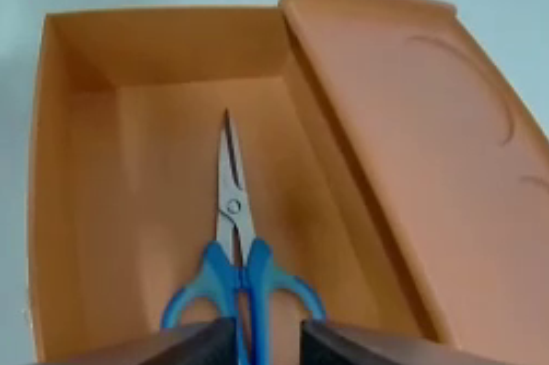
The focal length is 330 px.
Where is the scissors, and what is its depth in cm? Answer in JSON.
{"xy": [224, 278], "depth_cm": 16.7}
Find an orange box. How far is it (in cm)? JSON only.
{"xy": [407, 186], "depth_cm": 15.2}
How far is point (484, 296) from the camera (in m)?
0.129
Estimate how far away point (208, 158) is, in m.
0.211
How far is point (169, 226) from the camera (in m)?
0.184
